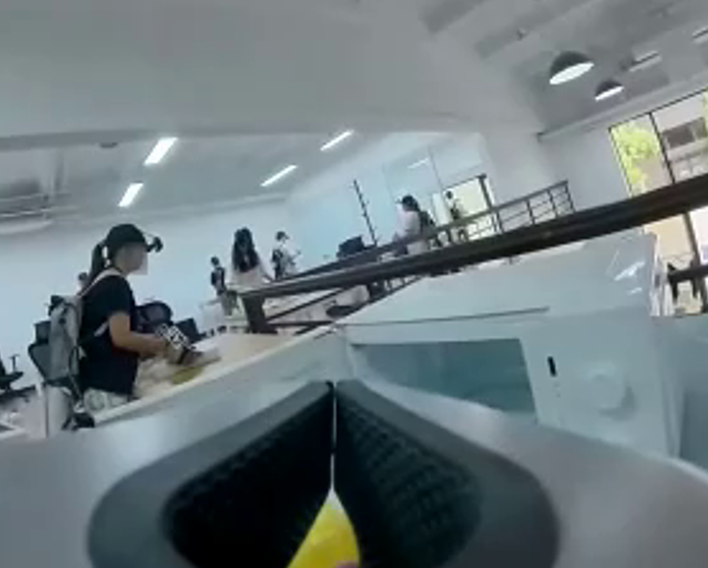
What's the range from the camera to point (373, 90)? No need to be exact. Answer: approximately 3.62m
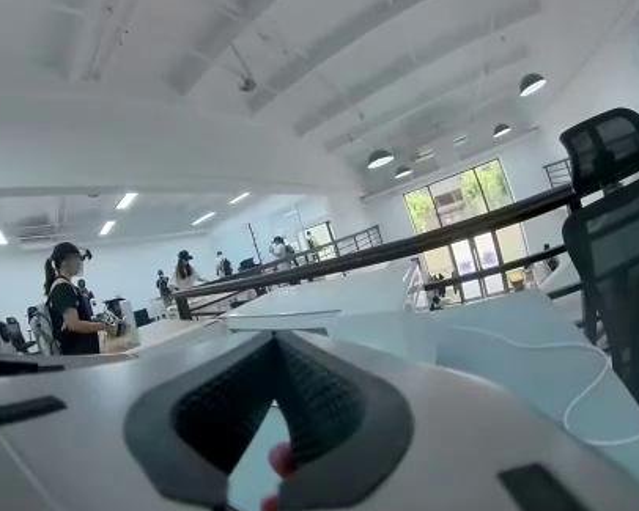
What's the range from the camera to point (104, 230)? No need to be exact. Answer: approximately 3.94m
